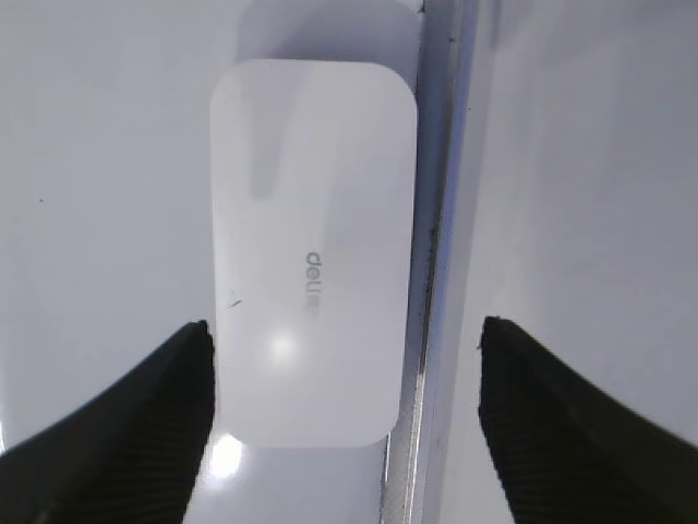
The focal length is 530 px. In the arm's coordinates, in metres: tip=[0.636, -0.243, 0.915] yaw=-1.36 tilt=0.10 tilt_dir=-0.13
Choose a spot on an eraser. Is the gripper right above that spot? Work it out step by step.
Eraser: pixel (311, 295)
Spot straight below the gripper: (336, 257)
Error right in the picture ≈ -0.008 m
Error up in the picture ≈ -0.014 m
Picture right, in the arm's axes = (cos(yaw), sin(yaw)) = (cos(-1.36), sin(-1.36)) = (0.209, -0.978)
Picture up, in the arm's axes = (-sin(yaw), cos(yaw)) = (0.978, 0.209)
Move = error right × picture right + error up × picture up = -0.008 × (0.209, -0.978) + (-0.014) × (0.978, 0.209) = (-0.015, 0.005) m
New position = tip + move = (0.636, -0.243) + (-0.015, 0.005) = (0.621, -0.238) m
Length of the move = √((-0.015)² + 0.005²) = 0.016 m
Lined up (within 0.02 m)? 0.016 < 0.02, so yes
